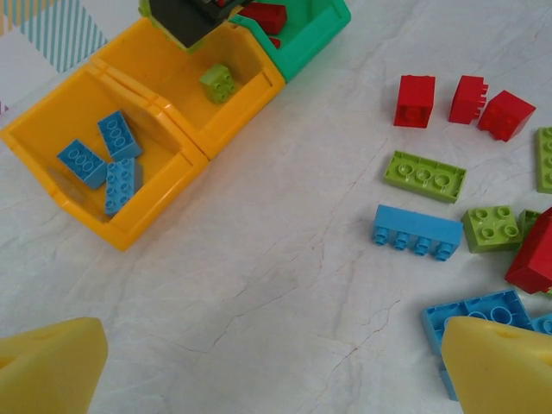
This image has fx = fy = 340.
Say right or left: where is the long blue brick at [503, 306] relative to the gripper jaws in the photo? right
On which side of the lime brick at [492, 230] do the gripper's jaws appear in the photo, left or right? left
To bring the long blue brick at [503, 306] over to the lime brick at [492, 230], does the robot need to move it down or up in the image? up
